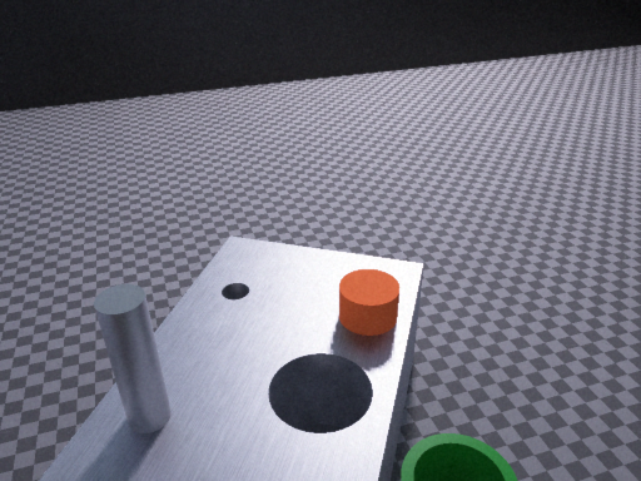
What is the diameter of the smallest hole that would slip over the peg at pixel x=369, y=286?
30 millimeters
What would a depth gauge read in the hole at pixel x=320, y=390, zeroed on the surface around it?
49 millimeters
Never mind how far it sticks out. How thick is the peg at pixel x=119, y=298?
17 millimeters
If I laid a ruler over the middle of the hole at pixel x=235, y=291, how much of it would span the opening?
15 millimeters
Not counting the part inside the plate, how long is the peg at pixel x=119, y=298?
62 millimeters
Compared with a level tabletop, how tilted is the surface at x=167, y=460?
0°
